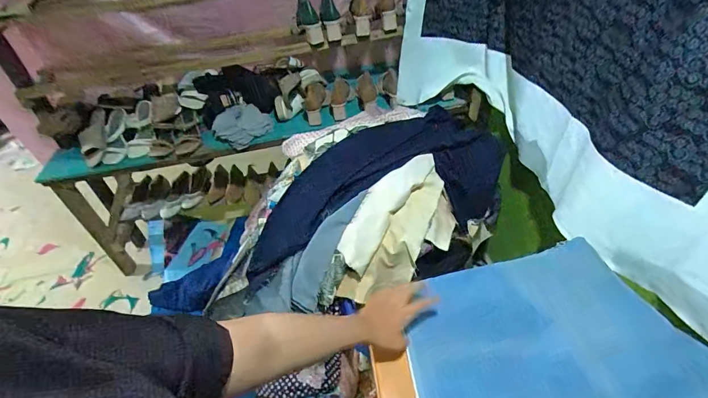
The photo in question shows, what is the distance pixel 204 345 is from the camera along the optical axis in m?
0.30

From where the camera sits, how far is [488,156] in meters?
1.02

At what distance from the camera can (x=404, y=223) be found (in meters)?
0.89

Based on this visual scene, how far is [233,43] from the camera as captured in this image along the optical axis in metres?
1.22

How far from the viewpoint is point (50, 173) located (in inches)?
45.30

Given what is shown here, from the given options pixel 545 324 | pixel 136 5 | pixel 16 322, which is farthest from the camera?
pixel 136 5

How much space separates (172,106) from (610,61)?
1.28 metres

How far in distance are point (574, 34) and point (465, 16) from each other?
1.335 ft

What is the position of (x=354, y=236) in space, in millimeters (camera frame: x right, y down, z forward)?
(2, 95, 889)

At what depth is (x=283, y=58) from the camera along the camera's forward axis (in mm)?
1264

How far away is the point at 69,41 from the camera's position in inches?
44.80

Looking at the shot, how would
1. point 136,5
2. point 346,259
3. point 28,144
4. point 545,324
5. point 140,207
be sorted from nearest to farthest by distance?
point 545,324 < point 346,259 < point 136,5 < point 28,144 < point 140,207

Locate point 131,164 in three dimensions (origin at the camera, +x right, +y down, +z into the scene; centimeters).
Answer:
(-73.0, -11.5, 115.8)

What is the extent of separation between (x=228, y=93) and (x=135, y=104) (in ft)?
1.04

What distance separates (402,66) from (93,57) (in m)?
1.05

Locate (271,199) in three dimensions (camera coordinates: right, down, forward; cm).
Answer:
(-26.1, 0.3, 111.6)

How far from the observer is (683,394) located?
508 mm

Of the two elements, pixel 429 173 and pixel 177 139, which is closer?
pixel 429 173

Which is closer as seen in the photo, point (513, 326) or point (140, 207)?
point (513, 326)

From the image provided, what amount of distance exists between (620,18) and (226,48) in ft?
3.71

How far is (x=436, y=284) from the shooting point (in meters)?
0.69

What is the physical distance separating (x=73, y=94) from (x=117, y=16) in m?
0.37

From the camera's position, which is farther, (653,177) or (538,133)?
(538,133)
